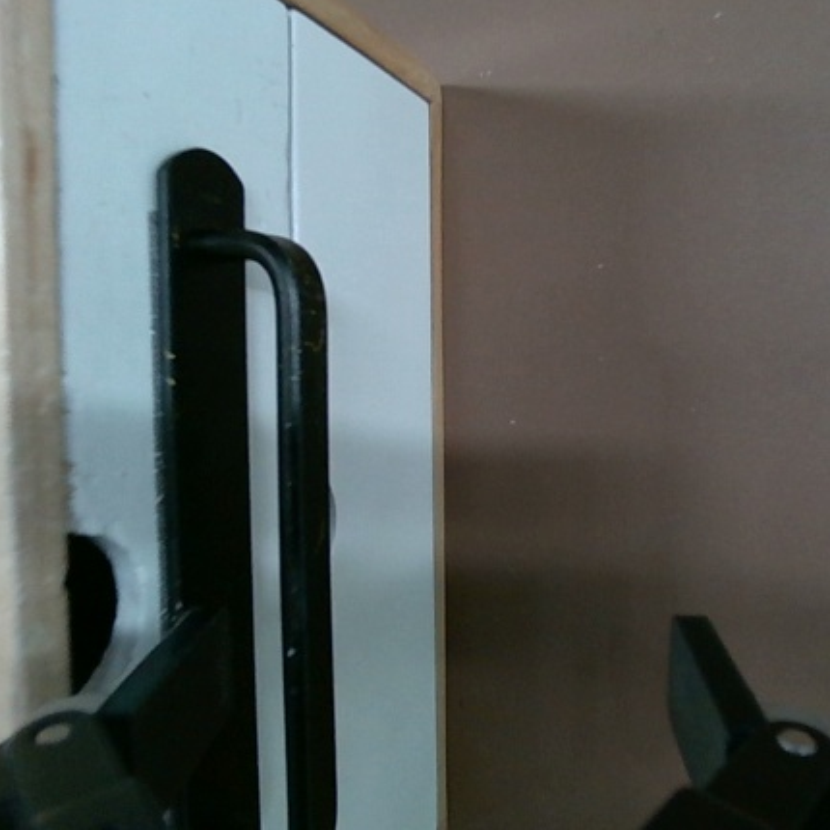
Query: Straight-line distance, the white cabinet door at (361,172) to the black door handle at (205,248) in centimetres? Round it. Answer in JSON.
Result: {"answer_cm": 10}
